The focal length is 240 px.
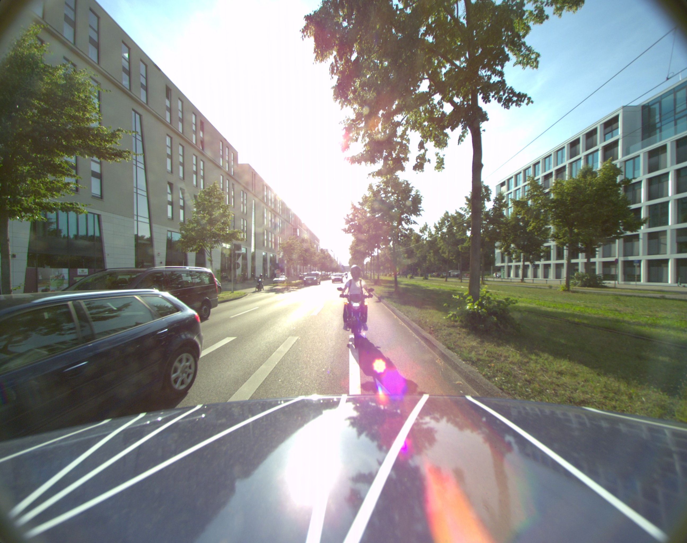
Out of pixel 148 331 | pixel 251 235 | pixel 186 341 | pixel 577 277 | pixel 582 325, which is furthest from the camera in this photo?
pixel 251 235

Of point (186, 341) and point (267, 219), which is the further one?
point (267, 219)

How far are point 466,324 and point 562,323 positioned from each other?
378 cm

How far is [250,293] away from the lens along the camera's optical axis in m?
21.4

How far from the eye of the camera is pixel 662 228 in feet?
94.8

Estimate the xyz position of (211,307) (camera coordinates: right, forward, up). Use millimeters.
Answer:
(-4993, 9057, -1238)

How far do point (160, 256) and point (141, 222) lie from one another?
13.6 ft

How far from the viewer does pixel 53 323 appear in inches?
79.5

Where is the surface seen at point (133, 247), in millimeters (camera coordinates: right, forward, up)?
(-21396, 24465, 2726)

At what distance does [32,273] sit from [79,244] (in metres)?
3.82

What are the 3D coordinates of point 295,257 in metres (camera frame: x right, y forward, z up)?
(-7.50, 36.51, 2.50)

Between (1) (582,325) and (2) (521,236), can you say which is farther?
(2) (521,236)

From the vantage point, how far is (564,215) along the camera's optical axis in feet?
51.7

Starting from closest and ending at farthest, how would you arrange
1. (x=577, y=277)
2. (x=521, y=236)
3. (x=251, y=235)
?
(x=577, y=277), (x=521, y=236), (x=251, y=235)

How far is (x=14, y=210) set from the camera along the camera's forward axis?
5970mm

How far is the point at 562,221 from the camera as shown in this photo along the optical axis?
15.6 metres

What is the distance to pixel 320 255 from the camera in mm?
65381

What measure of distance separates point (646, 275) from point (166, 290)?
49755 millimetres

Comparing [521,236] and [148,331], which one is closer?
[148,331]

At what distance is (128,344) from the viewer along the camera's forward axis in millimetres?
2519

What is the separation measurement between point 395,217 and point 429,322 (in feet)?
28.7

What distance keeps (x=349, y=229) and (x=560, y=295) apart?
1752cm

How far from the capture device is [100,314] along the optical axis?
2.42 metres
